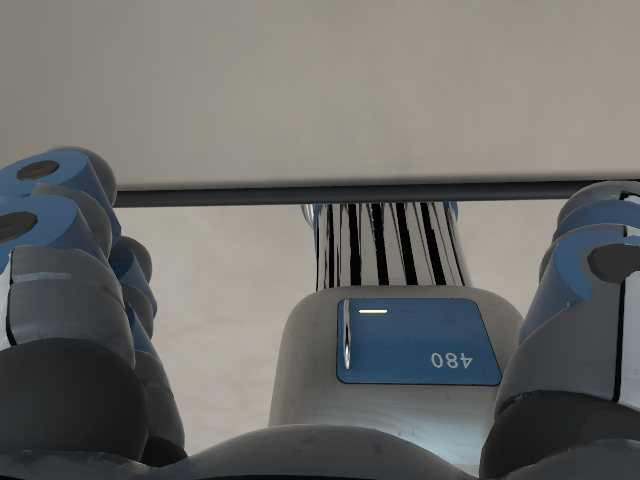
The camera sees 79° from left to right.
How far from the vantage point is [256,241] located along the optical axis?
5.126 feet

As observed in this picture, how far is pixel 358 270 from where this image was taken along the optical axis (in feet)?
2.19

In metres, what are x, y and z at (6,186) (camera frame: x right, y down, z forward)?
(-0.068, -0.012, 0.085)

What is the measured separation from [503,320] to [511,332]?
1.9 cm

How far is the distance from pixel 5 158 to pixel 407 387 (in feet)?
1.59

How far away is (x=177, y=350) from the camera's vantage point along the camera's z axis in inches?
81.31

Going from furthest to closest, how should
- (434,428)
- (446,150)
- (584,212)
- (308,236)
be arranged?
1. (308,236)
2. (434,428)
3. (446,150)
4. (584,212)

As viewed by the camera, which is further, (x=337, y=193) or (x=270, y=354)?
(x=270, y=354)

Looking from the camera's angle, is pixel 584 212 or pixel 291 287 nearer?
pixel 584 212

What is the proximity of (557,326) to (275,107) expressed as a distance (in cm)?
32.5

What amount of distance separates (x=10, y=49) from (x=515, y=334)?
1.958ft

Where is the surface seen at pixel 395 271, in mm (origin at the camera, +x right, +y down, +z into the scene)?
(122, 51, 628)

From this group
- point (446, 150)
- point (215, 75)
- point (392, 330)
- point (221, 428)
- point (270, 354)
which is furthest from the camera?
point (221, 428)

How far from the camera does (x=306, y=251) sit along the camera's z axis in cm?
158.2

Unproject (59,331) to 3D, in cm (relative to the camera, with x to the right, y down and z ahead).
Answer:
(-3.6, 1.3, 5.4)

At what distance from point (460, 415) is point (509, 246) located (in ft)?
4.16

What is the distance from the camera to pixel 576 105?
13.24 inches

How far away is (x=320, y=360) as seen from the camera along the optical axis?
46.5cm

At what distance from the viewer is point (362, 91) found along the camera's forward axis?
33.8 cm

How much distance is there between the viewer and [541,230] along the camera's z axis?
4.780ft

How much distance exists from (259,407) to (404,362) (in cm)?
219.7

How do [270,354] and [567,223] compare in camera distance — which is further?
[270,354]

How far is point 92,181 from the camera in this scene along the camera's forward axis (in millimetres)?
93
